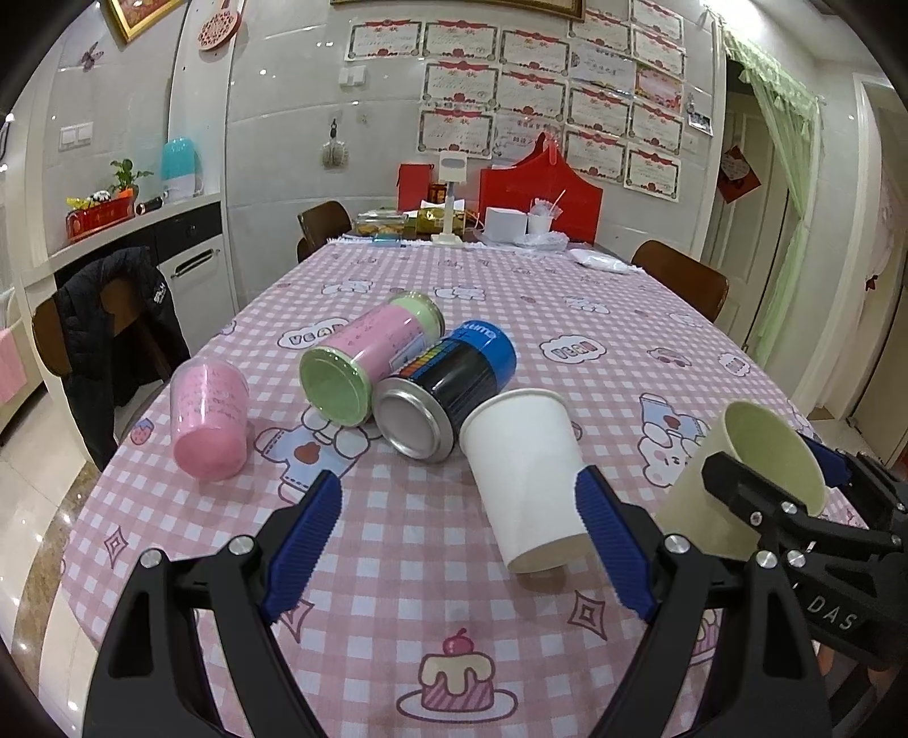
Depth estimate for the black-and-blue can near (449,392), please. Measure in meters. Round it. The camera is 0.21 meters from the black-and-blue can near (449,392).
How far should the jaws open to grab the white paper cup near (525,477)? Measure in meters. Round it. The white paper cup near (525,477): about 0.06 meters.
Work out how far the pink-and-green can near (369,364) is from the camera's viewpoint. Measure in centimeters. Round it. Close to 24 centimeters.
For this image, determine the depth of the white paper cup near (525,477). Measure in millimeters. 167 millimeters.
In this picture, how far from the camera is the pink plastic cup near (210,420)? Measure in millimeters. Looks like 182 millimeters.
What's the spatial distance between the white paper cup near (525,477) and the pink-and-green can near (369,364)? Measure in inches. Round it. I'd say 5 inches.
